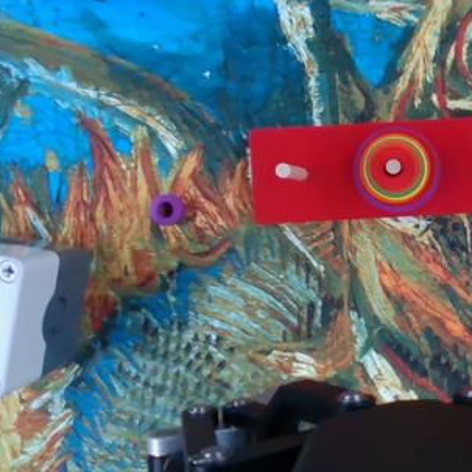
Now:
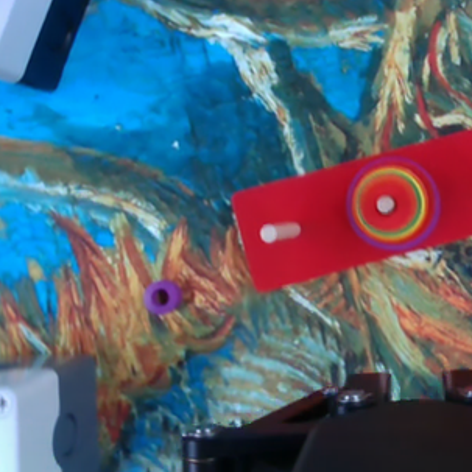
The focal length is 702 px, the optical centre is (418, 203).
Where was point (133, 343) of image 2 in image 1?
[130, 246]
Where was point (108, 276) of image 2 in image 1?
[119, 181]
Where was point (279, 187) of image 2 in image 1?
[295, 133]
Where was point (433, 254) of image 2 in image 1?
[422, 223]
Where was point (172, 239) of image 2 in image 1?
[186, 159]
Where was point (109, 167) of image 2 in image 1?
[141, 81]
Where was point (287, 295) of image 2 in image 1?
[282, 232]
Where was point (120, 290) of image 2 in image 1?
[128, 196]
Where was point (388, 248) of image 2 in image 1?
[384, 208]
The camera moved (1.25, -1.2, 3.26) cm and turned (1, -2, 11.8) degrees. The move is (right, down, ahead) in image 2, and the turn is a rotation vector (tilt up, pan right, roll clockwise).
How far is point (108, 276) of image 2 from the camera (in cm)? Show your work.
Match in image 1: (119, 181)
Lens distortion: small
With the camera's turn undone = (119, 181) rotated by (-1, 2, -11.8) degrees = (150, 252)
Parallax in x = 150 - 108 = 42 px
Pixels from centre = 150 - 418 = -268 px
Depth = (focal length × move right - pixels from centre × move ahead) / parallax = (702 × 1.25 - (-268) × 3.26) / 42 = (877.5 - (-873.68)) / 42 = 1751.18 / 42 = 41.7 cm
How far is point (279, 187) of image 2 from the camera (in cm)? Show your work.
Match in image 1: (295, 133)
Lens distortion: small
With the camera's turn undone = (295, 133) rotated by (-1, 2, -11.8) degrees = (310, 170)
Parallax in x = 310 - 279 = 31 px
Pixels from centre = 310 - 418 = -108 px
Depth = (focal length × move right - pixels from centre × move ahead) / parallax = (702 × 1.25 - (-108) × 3.26) / 31 = (877.5 - (-352.08)) / 31 = 1229.58 / 31 = 39.7 cm
